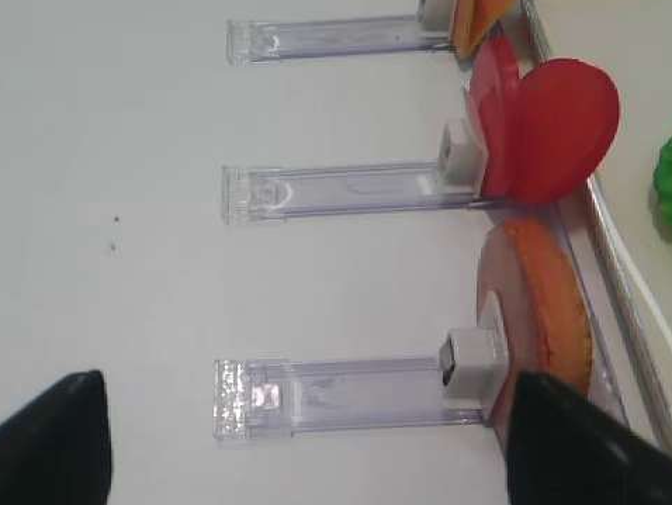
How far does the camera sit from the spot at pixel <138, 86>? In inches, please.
18.4 in.
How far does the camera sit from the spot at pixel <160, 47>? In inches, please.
19.4 in.
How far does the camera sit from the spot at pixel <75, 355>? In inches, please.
13.8 in.
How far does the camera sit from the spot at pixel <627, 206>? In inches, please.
15.7 in.
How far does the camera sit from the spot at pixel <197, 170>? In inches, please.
16.6 in.
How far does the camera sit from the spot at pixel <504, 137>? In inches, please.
13.7 in.
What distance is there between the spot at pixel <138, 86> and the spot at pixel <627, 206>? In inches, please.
12.6 in.
